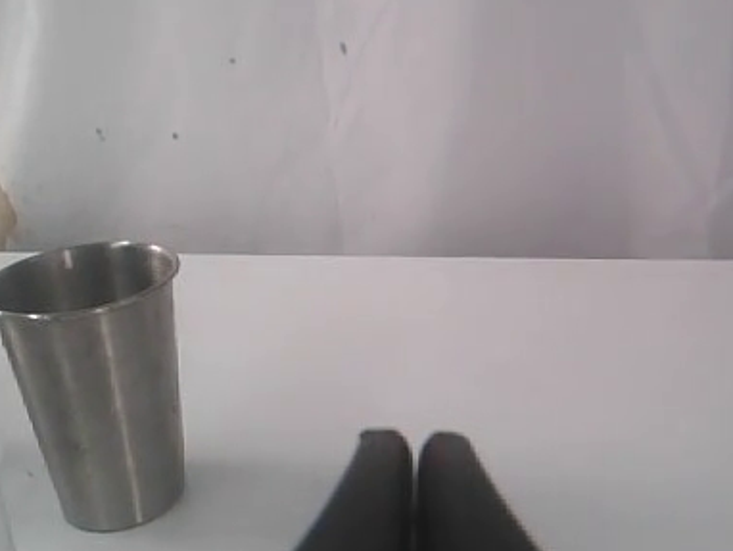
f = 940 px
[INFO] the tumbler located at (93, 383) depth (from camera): 39 cm
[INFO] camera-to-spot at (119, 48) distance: 85 cm
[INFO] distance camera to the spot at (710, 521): 40 cm
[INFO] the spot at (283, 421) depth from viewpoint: 52 cm
